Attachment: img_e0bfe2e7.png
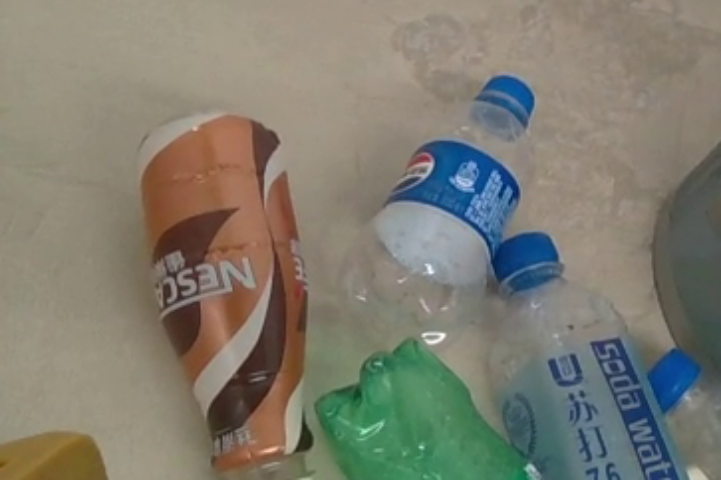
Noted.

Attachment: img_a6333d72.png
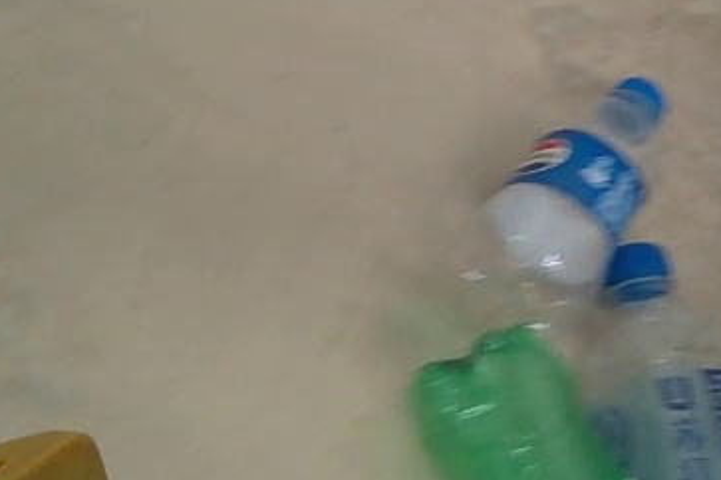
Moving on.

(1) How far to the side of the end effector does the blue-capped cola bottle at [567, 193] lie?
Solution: Right by 3.5 cm.
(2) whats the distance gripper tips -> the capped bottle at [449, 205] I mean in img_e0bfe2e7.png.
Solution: 25.3 cm.
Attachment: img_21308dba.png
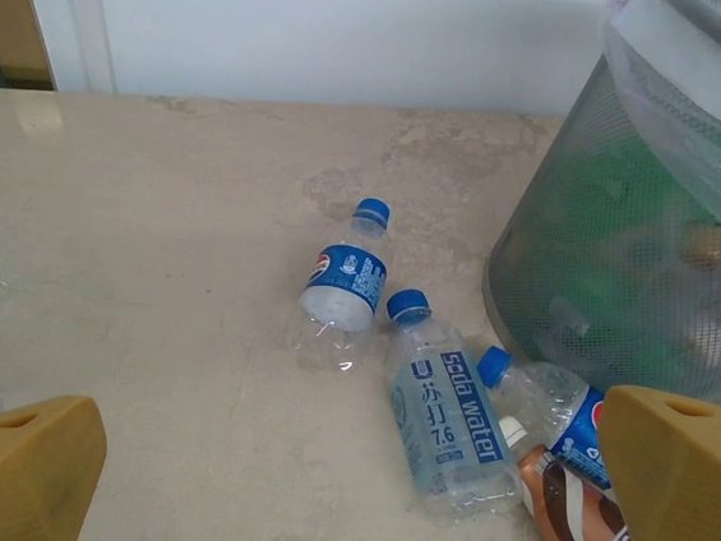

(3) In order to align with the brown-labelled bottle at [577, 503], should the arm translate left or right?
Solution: Right.
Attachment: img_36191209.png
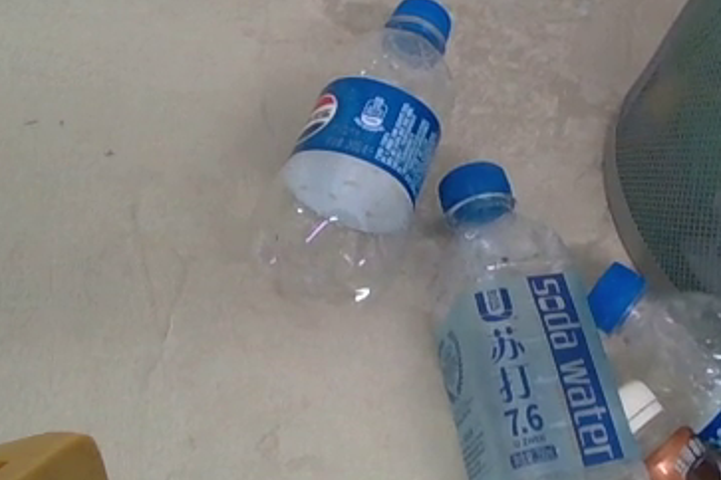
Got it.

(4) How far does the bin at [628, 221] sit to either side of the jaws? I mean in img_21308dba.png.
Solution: Right by 16.8 cm.
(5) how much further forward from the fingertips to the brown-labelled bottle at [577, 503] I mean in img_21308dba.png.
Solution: 12.9 cm.
